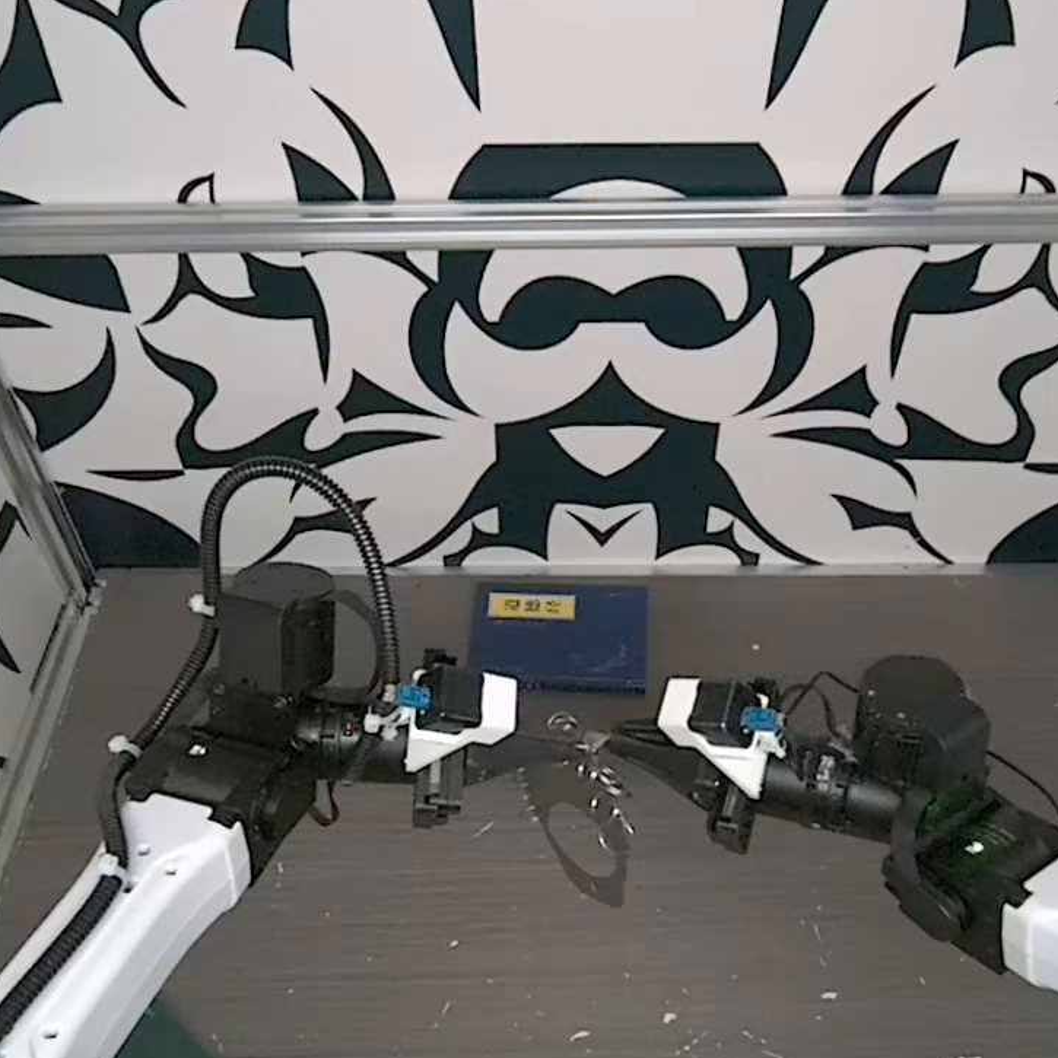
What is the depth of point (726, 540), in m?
1.25
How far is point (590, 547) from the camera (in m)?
1.25
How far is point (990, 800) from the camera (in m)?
0.65
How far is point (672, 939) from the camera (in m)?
0.96
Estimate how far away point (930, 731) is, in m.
0.58
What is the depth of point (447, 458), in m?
1.16
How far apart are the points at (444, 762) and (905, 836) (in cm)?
26.5
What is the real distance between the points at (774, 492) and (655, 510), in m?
0.13
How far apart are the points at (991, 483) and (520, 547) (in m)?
0.52
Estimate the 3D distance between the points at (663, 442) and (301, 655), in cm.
63.4
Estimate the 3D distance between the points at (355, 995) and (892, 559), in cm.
75.7
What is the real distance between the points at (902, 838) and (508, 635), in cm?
61.6
